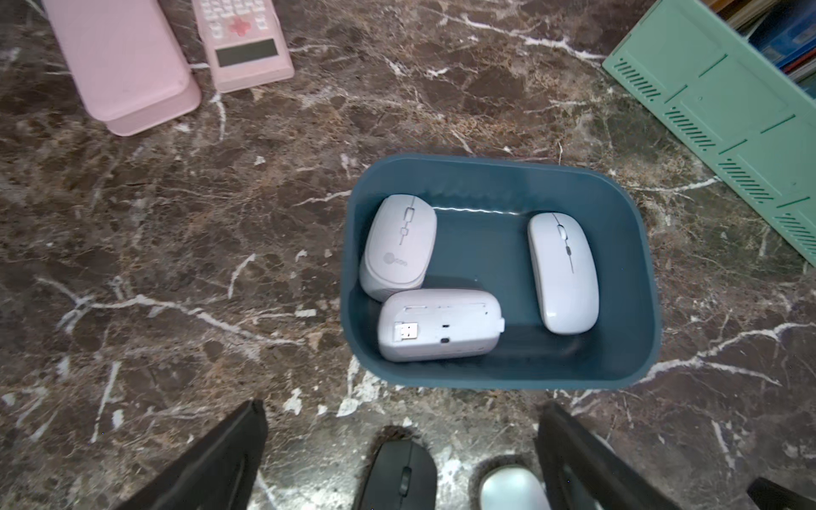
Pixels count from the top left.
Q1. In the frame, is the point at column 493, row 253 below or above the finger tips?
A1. above

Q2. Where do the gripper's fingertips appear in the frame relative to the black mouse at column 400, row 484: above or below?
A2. above

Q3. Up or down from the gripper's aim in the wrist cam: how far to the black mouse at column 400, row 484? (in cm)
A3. down 15.7 centimetres

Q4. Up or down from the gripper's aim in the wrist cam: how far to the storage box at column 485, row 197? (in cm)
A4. up 0.8 centimetres

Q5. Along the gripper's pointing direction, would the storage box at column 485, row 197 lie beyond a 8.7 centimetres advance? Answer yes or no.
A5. yes

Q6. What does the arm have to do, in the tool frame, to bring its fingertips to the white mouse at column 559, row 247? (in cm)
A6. right 15.2 centimetres; down 2.8 centimetres; forward 18.1 centimetres

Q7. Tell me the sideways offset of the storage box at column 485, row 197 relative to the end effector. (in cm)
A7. right 8.6 centimetres

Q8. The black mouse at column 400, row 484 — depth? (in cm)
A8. 21.7 centimetres

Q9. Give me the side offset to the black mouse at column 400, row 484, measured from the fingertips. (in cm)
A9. right 0.2 centimetres

